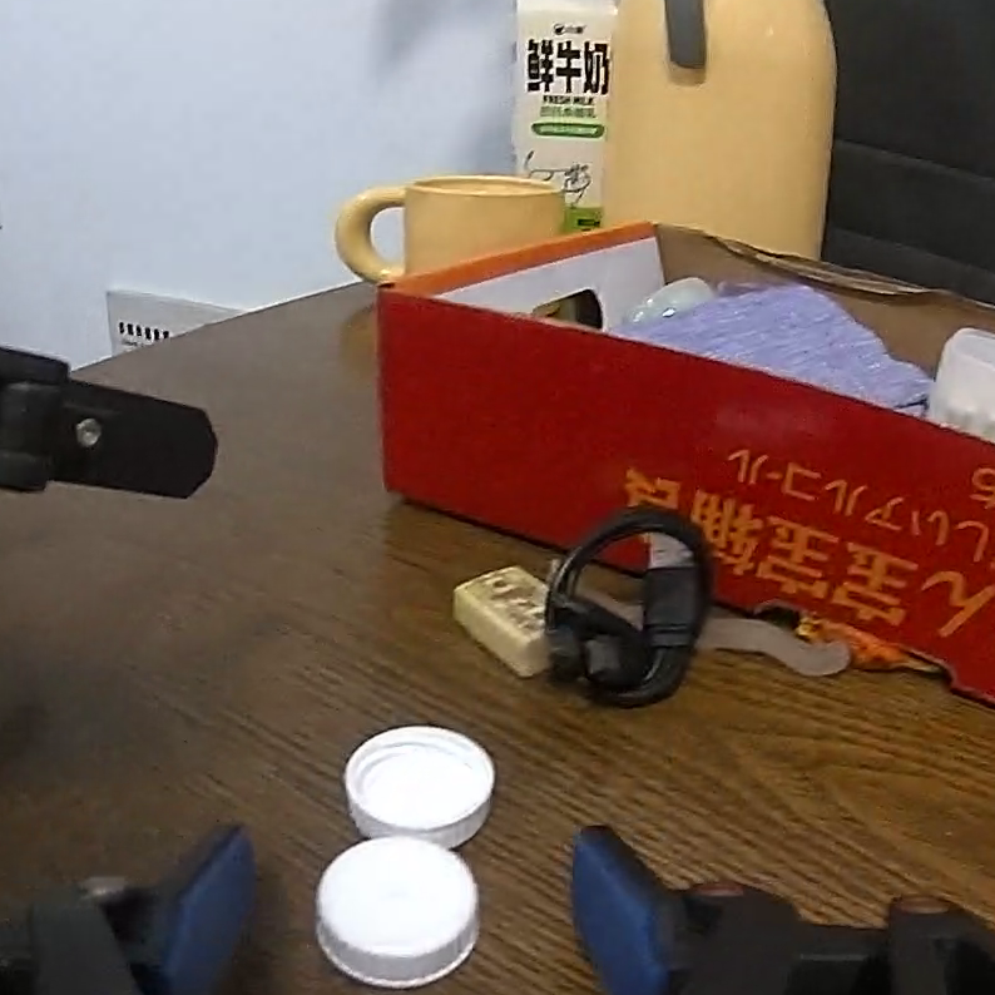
> How wide do my fingers need to spread to hold the white round lid near (395, 905)?
Options: 1.6 in | 1.1 in
1.1 in
